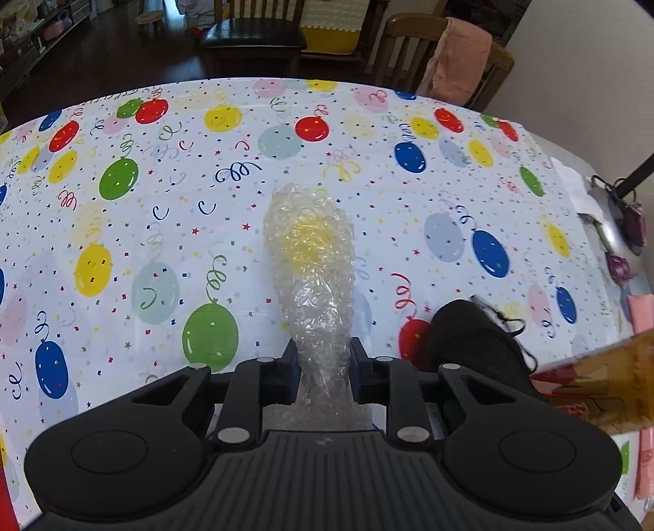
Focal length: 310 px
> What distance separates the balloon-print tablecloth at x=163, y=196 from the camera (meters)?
0.229
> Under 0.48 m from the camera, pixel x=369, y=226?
yep
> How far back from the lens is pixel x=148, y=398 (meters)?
0.068
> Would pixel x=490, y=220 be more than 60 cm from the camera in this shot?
nope
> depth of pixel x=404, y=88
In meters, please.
0.747
